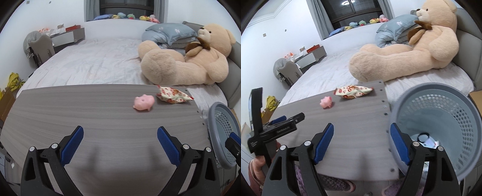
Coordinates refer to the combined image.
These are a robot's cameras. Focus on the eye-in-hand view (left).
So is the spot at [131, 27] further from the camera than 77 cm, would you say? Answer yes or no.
Yes
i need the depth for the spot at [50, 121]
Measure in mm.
About 186 mm
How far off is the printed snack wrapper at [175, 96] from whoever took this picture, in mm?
About 223 mm
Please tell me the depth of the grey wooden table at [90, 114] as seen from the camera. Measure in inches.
About 8.2 in
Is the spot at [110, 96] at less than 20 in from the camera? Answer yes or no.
Yes
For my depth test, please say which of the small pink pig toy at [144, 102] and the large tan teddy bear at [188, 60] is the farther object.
The large tan teddy bear
